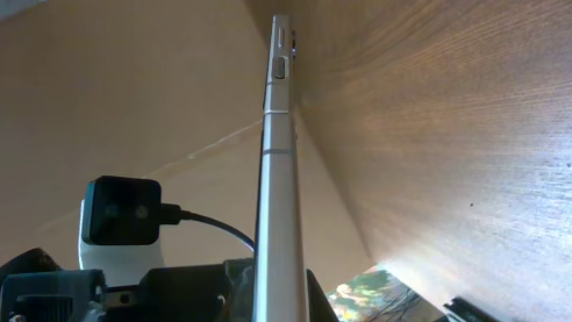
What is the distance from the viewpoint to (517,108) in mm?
244

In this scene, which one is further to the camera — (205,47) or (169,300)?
(205,47)

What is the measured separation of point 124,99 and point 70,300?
0.69m

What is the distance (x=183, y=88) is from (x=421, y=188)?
545 mm

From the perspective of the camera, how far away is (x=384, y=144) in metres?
0.47

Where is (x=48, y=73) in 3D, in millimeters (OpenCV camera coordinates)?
(-484, -178, 757)

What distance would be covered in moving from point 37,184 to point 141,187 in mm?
665

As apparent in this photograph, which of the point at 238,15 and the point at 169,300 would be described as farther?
the point at 238,15

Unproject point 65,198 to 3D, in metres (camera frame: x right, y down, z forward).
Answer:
(-0.455, 0.076, 0.777)

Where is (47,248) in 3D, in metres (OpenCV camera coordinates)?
(-0.493, 0.180, 0.779)

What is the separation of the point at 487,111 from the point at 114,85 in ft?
2.36

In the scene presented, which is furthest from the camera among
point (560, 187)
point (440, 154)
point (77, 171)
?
point (77, 171)

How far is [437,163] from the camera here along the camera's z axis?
14.67 inches

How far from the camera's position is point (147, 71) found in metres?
0.78

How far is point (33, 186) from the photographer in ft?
2.52

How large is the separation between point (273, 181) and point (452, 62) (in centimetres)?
24.7

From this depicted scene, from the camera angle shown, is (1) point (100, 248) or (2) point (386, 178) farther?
(2) point (386, 178)

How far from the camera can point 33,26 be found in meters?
0.75

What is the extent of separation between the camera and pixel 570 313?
0.30 metres

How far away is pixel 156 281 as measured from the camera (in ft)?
0.75

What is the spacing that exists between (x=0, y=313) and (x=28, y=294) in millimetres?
17

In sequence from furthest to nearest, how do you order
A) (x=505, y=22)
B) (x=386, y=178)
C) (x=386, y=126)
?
(x=386, y=178) → (x=386, y=126) → (x=505, y=22)

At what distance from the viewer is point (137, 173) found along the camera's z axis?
79.0 centimetres
